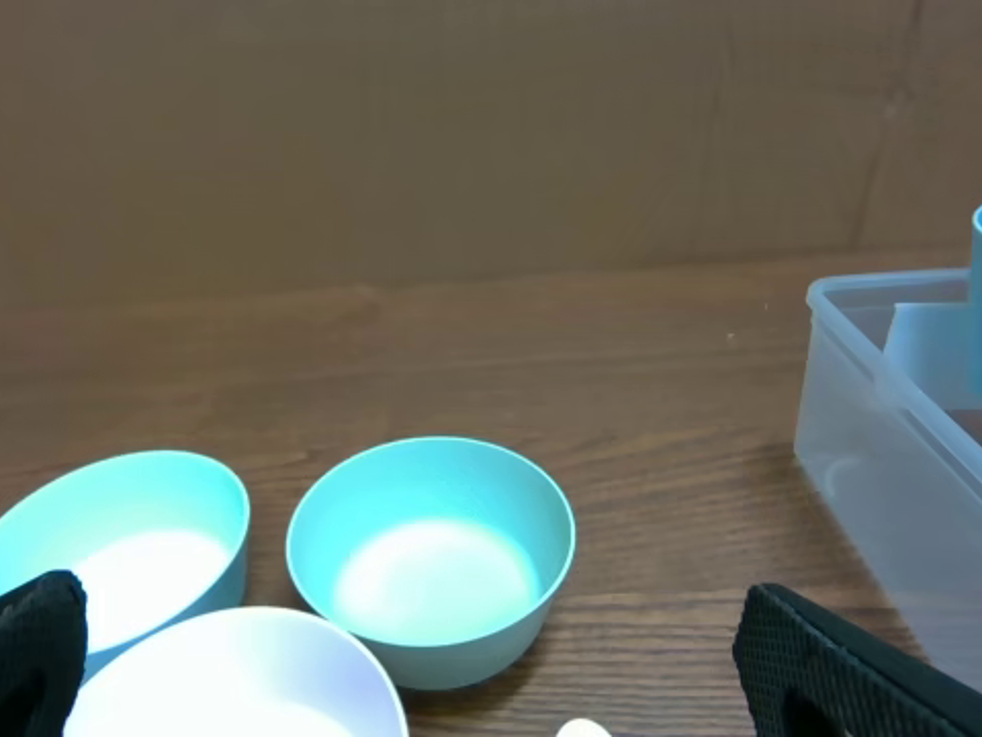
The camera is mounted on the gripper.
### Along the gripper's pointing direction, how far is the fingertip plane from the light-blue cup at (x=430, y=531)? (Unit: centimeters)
19 cm

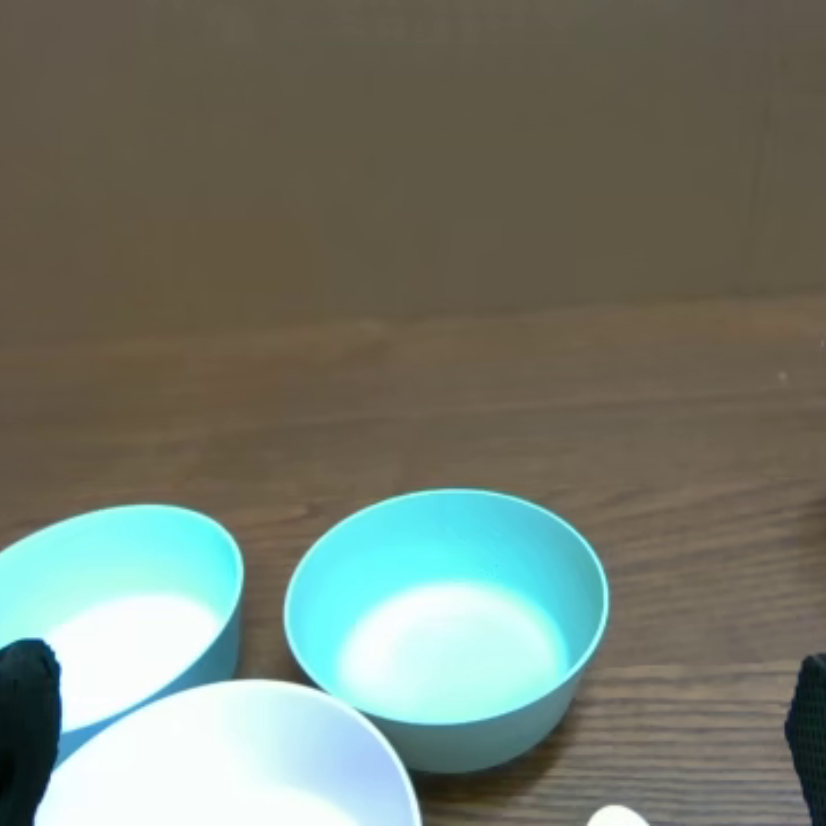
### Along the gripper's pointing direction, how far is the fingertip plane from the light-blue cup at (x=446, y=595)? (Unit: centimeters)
19 cm

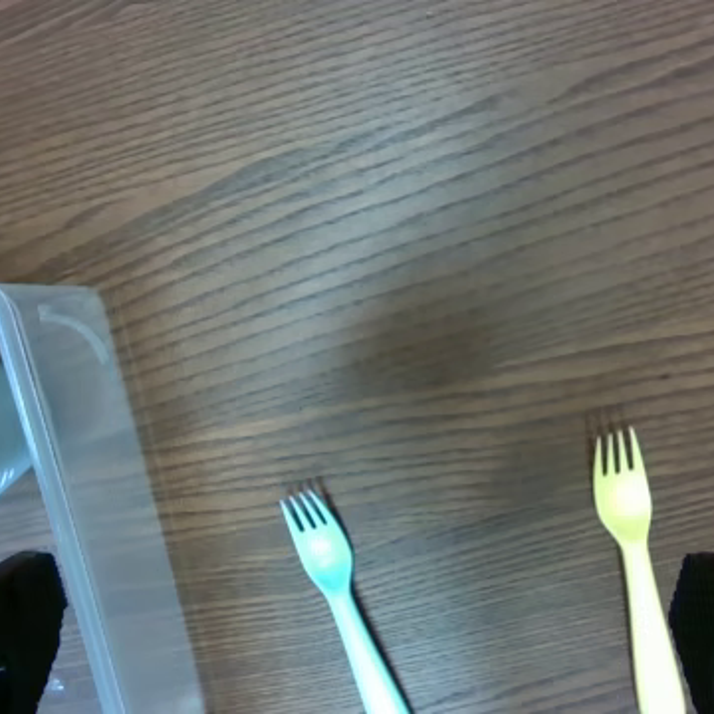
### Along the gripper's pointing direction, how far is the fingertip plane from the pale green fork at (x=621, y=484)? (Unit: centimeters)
18 cm

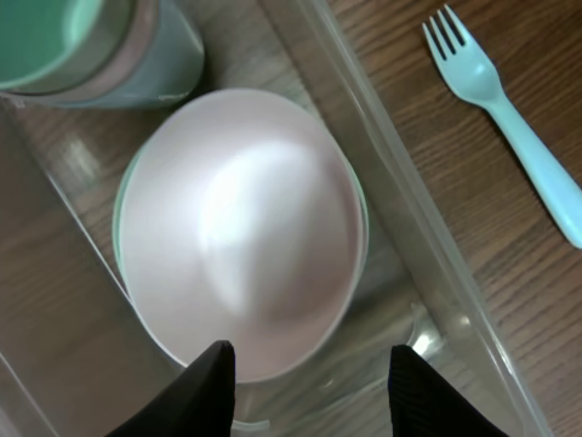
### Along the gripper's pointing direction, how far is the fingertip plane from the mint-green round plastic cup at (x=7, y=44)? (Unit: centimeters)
5 cm

